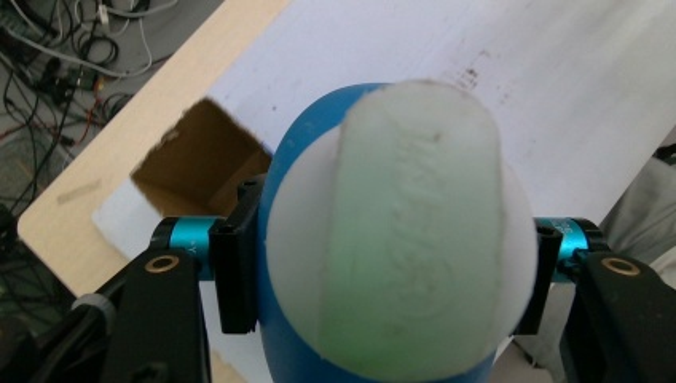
### Measure how far the surface at <137, 217> and the surface at <279, 85> are from each other. (in cm) Just the number.
25.9

### Compute the depth of the surface at <165, 251> in camera coordinates. (in cm) Just the number.
7.7

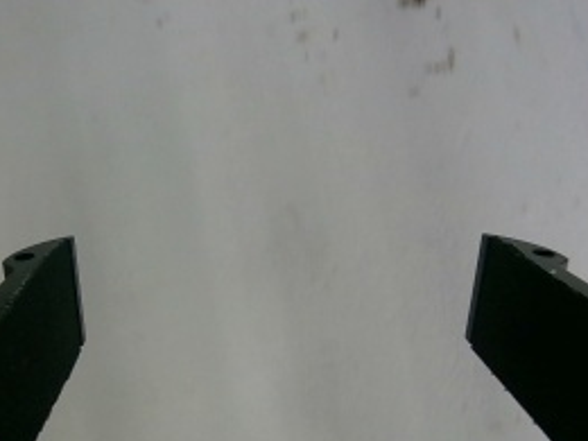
### Measure how far the surface at <274, 93> and the surface at <509, 277> are from each other. (in cm) Just the number.
16.1

### Compute the depth of the surface at <509, 277> in camera coordinates. (in cm) Just the number.
9.7

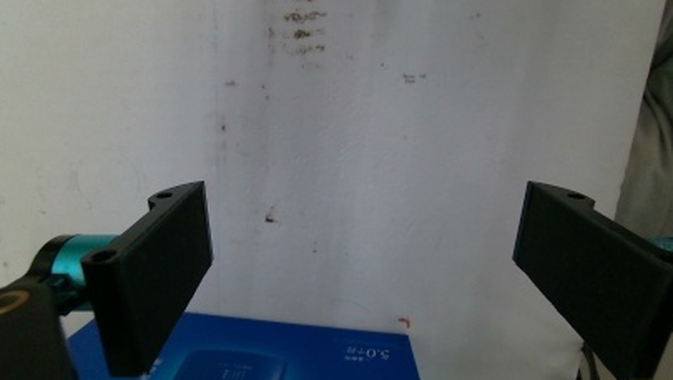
### Measure how far the surface at <103, 88> and the surface at <612, 37> are from each other. (in cm) Just the number.
35.5

### Compute the depth of the surface at <133, 136> in camera coordinates. (in cm) Just the number.
26.2

